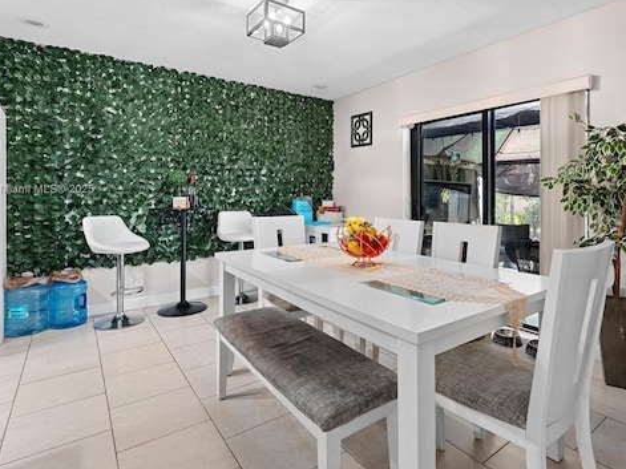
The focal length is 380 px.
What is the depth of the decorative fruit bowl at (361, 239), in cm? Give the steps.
Edge pixels: (337, 241), (391, 241)
Actual span: about 30.1 cm
Apparent span = 391 - 337 = 54 px
Distance = focal length * actual span / apparent span = 380 * 30.1 / 54 = 211.8 cm
